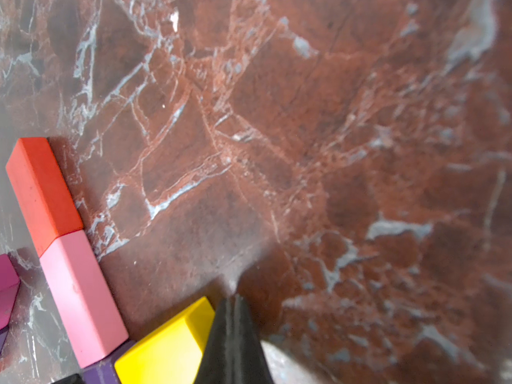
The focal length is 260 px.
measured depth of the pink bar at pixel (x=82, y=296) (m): 0.130
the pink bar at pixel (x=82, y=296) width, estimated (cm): 3.1
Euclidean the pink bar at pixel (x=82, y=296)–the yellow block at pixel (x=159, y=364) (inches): 2.2
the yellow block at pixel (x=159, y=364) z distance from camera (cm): 10.3
